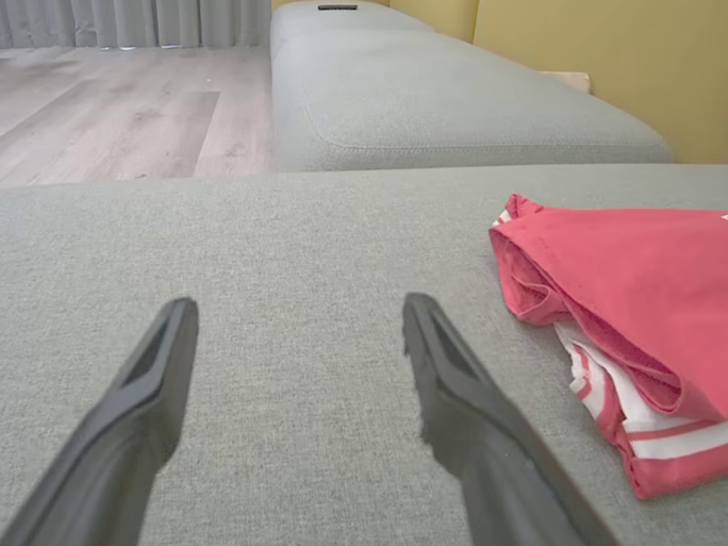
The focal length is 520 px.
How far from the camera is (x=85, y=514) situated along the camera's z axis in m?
0.058

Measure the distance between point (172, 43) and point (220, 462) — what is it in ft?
12.677

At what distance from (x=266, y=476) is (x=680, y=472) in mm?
168

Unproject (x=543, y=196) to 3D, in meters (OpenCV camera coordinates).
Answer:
(0.148, -0.064, 0.454)

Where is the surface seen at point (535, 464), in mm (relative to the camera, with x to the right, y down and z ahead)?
(22, 24, 70)

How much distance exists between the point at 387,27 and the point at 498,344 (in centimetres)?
151.1

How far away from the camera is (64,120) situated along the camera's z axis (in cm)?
186.5

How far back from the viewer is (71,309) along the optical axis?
11.26 inches

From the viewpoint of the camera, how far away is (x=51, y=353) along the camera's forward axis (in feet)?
0.833

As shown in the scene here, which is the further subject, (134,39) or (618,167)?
(134,39)

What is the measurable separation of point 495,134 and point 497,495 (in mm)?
736

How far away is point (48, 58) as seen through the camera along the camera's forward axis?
2927 millimetres

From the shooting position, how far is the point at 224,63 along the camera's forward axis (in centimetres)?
293.4

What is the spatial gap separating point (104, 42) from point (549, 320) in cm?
394.0

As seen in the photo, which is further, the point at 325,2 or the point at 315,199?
the point at 325,2

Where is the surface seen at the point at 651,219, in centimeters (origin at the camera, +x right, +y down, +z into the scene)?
(17.7, -3.3, 34.4)

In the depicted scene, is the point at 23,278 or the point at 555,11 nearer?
the point at 23,278

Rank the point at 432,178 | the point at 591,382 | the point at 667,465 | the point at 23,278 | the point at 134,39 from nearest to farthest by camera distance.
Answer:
the point at 667,465 < the point at 591,382 < the point at 23,278 < the point at 432,178 < the point at 134,39

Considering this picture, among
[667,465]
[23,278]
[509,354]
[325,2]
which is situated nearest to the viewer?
[667,465]

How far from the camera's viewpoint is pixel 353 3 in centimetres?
224.1

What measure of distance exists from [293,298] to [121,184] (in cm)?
26.4

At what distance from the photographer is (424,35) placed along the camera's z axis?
4.722 feet

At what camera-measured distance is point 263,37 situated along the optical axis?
11.483 feet
